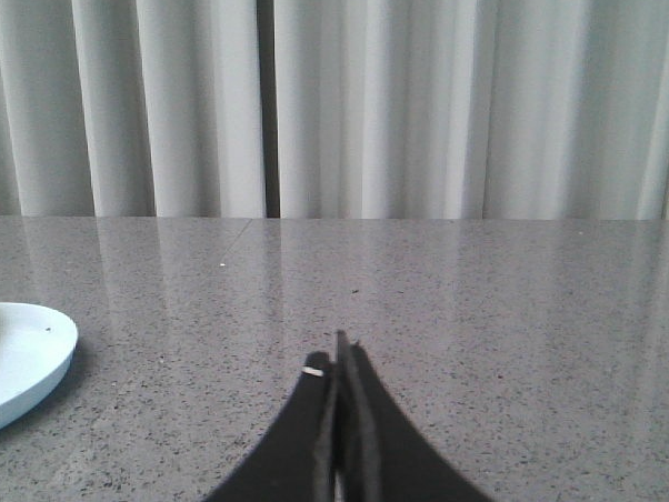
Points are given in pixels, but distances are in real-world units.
Euclidean pixel (x=547, y=176)–pixel (x=478, y=177) ... 9.1 cm
farthest of pixel (x=15, y=385) and pixel (x=302, y=197) ... Pixel (x=302, y=197)
distance between pixel (x=302, y=197) and pixel (x=376, y=391) ... 67.7 cm
more distant: pixel (x=408, y=160) or pixel (x=470, y=318) ... Pixel (x=408, y=160)
pixel (x=478, y=177) camera range ... 73.6 cm
